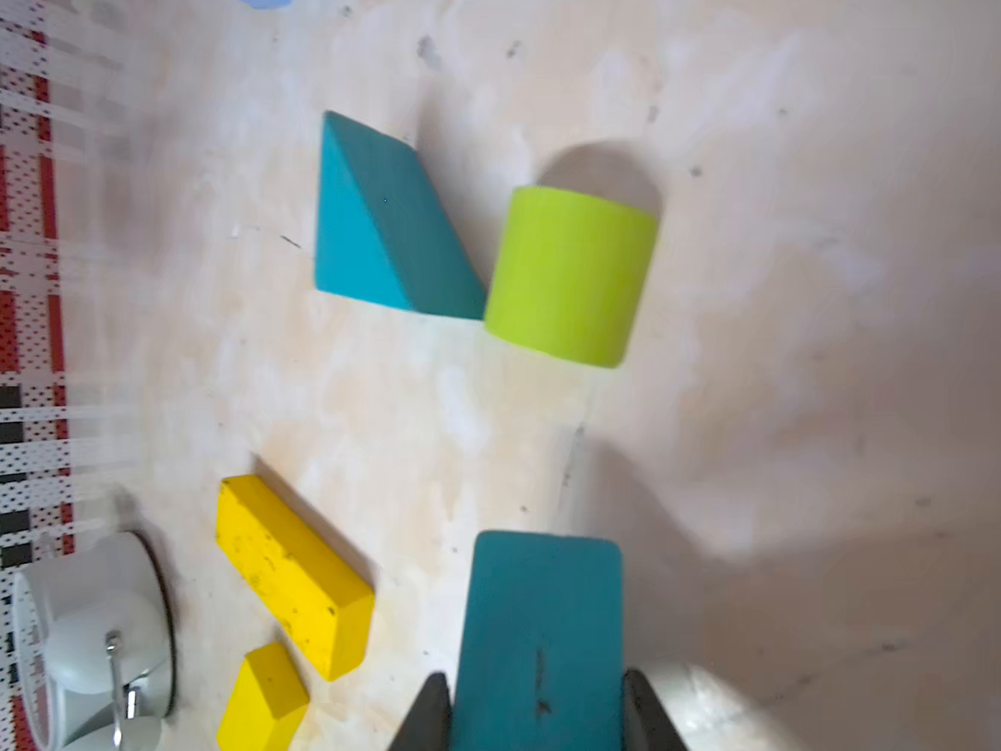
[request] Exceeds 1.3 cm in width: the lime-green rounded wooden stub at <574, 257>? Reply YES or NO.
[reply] YES
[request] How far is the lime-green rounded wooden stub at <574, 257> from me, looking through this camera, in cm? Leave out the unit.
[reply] 9.8
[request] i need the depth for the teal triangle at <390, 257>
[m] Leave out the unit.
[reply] 0.110
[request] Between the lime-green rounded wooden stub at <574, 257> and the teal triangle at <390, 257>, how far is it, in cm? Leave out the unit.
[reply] 4.1
